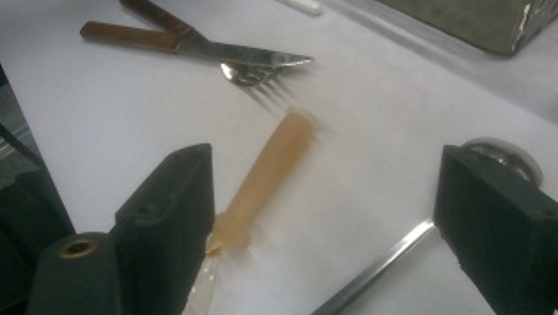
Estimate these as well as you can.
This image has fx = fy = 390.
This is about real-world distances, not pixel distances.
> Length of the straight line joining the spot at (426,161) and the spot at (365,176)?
3 cm
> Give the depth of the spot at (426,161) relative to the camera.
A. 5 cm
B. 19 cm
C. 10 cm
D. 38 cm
B
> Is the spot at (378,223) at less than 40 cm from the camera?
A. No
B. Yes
B
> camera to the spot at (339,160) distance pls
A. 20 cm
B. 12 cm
A
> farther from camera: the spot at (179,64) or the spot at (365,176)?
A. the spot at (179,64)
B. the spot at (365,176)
A
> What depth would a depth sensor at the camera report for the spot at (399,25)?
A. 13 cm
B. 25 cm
B
